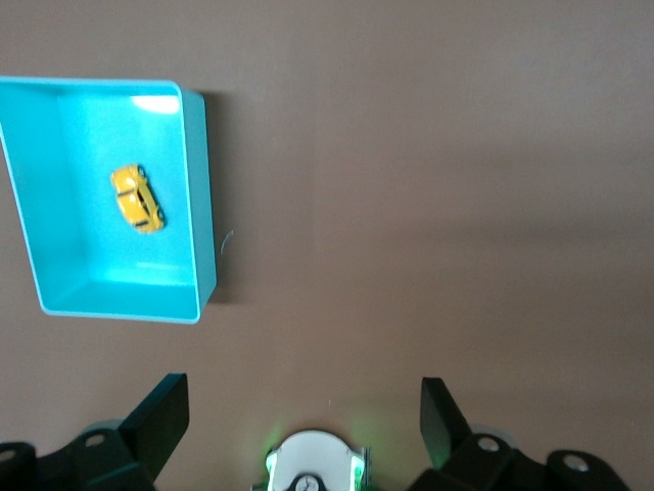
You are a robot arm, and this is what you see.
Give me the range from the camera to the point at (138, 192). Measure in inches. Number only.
23.1

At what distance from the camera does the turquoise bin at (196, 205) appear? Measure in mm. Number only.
543

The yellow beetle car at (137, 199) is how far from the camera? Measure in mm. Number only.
584

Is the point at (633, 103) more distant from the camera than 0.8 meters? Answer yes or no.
No.

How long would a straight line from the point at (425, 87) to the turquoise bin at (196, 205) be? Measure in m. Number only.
0.353

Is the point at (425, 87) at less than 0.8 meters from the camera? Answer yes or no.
Yes.

